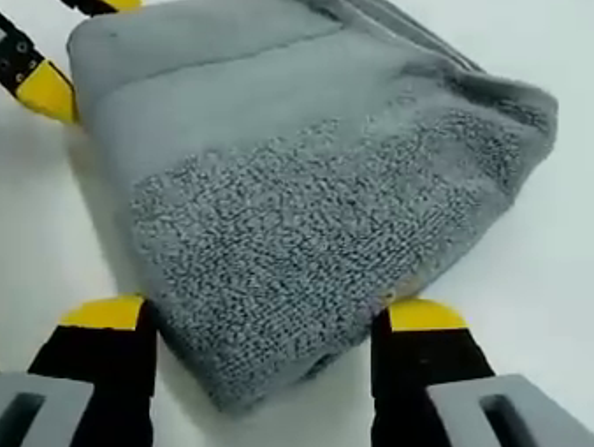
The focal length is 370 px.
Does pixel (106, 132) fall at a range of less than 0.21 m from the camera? yep
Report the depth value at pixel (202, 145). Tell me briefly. Estimated at 0.114 m.
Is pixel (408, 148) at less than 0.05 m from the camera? nope
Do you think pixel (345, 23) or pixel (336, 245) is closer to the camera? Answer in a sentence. That would be pixel (336, 245).
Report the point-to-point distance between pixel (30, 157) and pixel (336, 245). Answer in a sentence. My estimate is 0.176 m.
